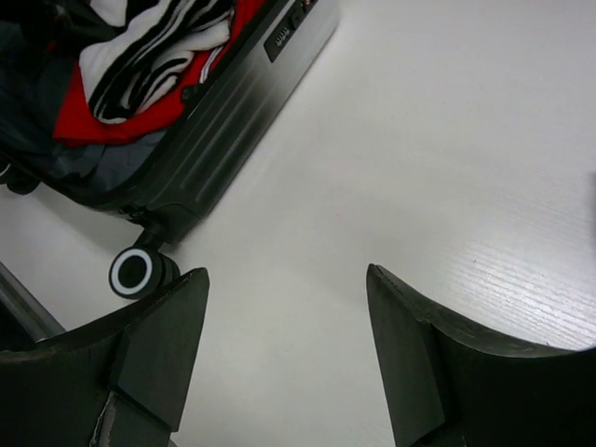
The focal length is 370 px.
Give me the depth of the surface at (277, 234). approximately 38.0 cm
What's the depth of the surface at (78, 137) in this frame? approximately 47.1 cm
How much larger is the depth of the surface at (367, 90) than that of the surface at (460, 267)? approximately 10.2 cm
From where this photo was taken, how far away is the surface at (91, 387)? approximately 6.8 cm
